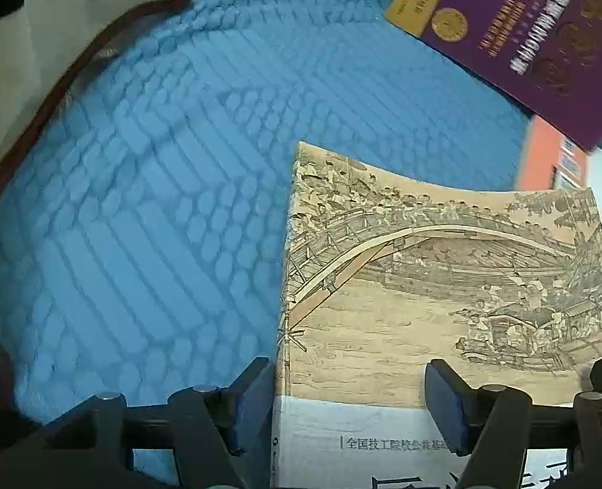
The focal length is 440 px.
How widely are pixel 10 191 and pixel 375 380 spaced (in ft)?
0.627

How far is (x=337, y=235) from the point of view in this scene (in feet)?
0.674

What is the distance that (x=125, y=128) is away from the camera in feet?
0.734

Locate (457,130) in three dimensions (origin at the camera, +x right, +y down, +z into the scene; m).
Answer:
(0.111, -0.083, 0.305)

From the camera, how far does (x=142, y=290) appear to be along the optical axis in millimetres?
187

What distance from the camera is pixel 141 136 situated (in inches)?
8.81

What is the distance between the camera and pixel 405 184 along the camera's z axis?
0.743ft

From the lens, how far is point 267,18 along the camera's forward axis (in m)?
0.308

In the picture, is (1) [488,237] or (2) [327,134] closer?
(1) [488,237]

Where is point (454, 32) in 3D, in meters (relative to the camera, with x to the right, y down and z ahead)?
(0.124, -0.182, 0.340)

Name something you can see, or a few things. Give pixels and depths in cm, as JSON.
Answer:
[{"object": "painted-cover book", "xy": [451, 291], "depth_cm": 20.5}, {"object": "blue quilted seat", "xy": [148, 214], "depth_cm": 20.5}]

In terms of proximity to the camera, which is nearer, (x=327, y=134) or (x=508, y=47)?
(x=327, y=134)

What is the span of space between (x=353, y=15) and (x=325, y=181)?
0.206 m

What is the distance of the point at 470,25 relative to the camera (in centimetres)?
32.9

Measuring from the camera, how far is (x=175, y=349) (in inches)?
7.02

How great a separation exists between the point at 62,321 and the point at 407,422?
0.481 feet

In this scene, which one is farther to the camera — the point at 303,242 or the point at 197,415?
the point at 303,242
